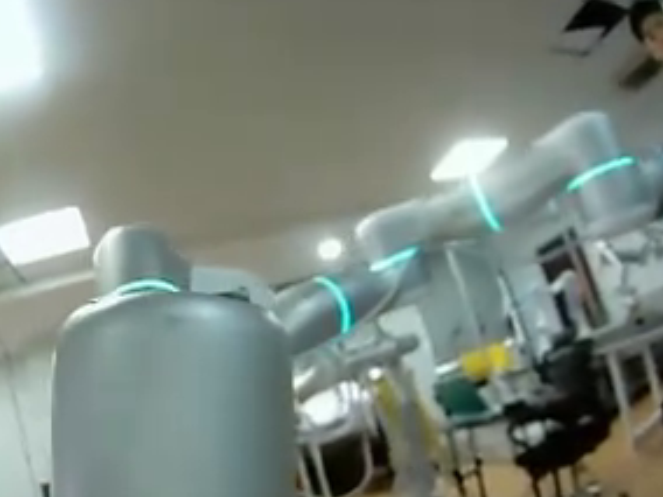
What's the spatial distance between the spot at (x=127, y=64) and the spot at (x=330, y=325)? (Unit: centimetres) about 185.3 centimetres
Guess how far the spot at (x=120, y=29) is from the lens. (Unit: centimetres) about 179.5 centimetres
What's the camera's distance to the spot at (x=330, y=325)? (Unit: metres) about 0.676 metres
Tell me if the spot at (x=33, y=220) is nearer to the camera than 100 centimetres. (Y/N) N
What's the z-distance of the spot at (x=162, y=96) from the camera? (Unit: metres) about 2.316 metres
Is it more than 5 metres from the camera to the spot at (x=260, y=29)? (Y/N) N
